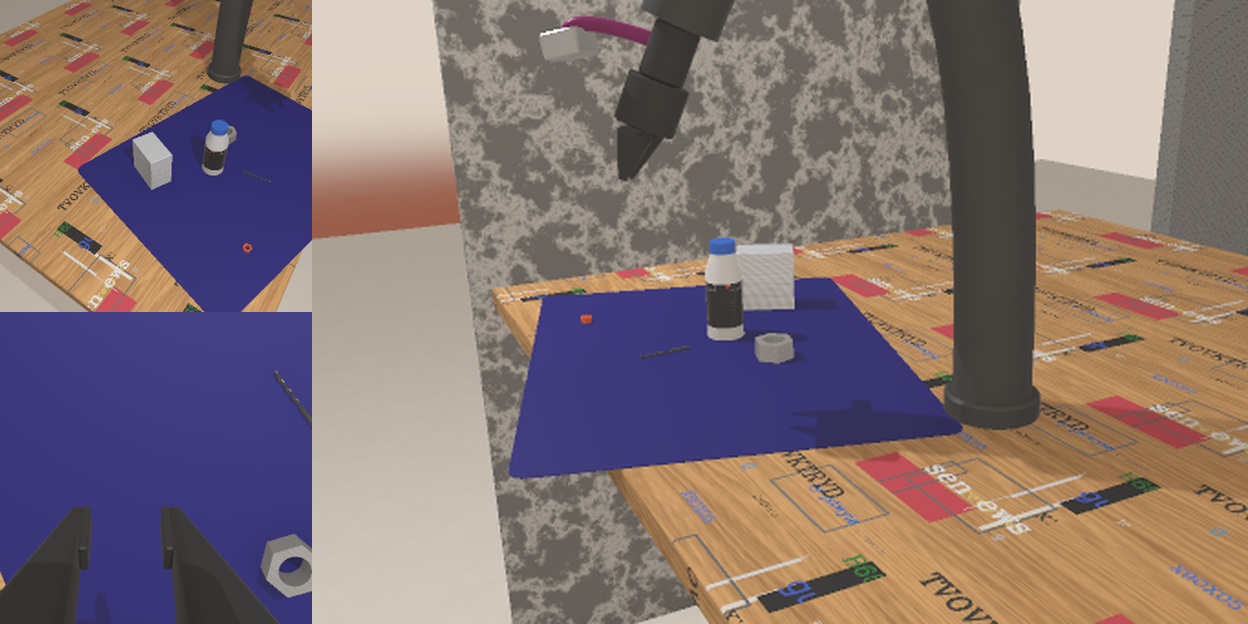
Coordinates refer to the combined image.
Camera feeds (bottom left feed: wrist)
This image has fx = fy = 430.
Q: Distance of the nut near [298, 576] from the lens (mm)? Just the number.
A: 352
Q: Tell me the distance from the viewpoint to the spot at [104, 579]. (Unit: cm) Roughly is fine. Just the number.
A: 37
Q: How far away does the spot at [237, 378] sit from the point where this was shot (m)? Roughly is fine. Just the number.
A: 0.32
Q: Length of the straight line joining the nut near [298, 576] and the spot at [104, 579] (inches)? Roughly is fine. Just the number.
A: 6
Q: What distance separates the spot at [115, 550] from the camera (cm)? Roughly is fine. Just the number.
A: 36
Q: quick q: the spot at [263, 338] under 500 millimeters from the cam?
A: Yes.
